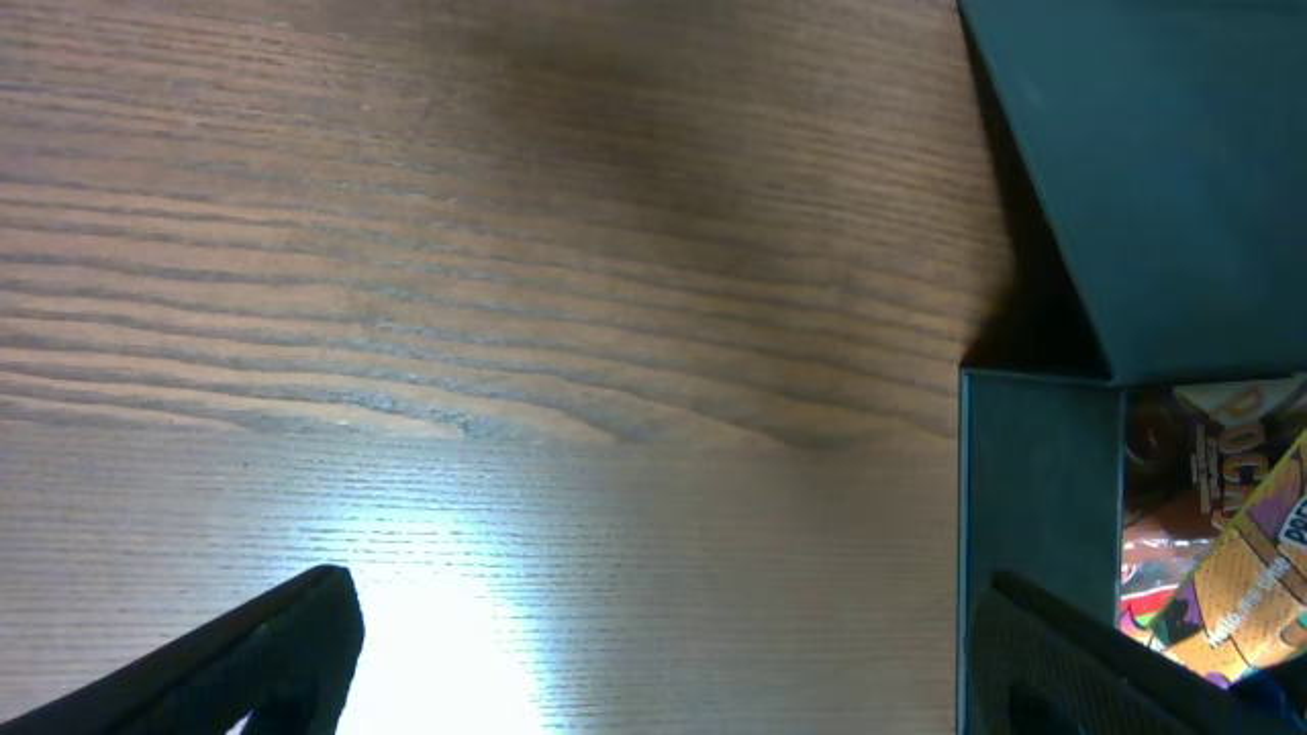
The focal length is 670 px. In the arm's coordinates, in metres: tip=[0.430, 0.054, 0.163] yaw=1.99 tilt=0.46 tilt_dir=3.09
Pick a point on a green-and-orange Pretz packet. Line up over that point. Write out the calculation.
Green-and-orange Pretz packet: pixel (1228, 625)
Going straight down, the gripper lands at: (559, 432)
Error right in the image ≈ 0.223 m
Error up in the image ≈ -0.059 m
Image right, in the arm's axes = (cos(yaw), sin(yaw)) = (cos(1.99), sin(1.99)) = (-0.407, 0.913)
Image up, in the arm's axes = (-sin(yaw), cos(yaw)) = (-0.913, -0.407)
Move = error right * image right + error up * image up = 0.223 * (-0.407, 0.913) + (-0.059) * (-0.913, -0.407) = (-0.037, 0.228) m
Goal = tip + move = (0.430, 0.054) + (-0.037, 0.228) = (0.393, 0.282) m
Length of the move = sqrt((-0.037)^2 + 0.228^2) = 0.231 m
Lined up already (within 0.02 m)? 0.231 >= 0.02, so no
